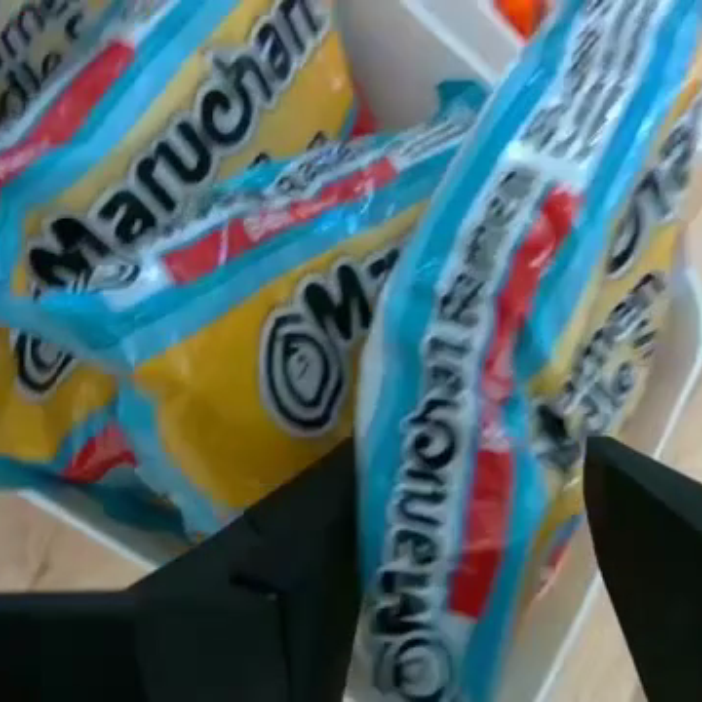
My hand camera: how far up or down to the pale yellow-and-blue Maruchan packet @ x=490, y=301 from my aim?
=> Up by 3.4 cm.
